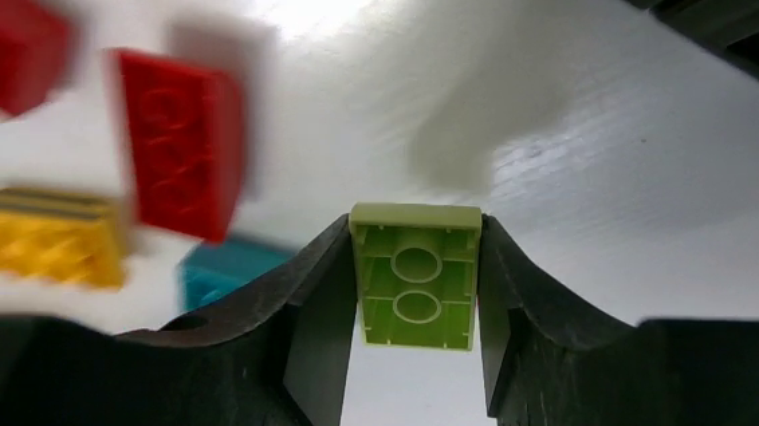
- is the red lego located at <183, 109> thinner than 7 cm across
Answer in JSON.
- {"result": true}
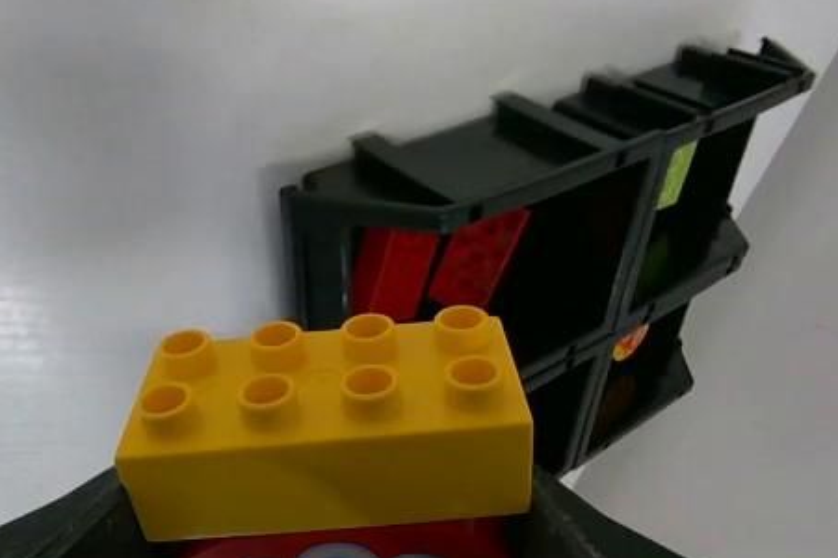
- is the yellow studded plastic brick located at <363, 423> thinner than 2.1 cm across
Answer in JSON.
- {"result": false}
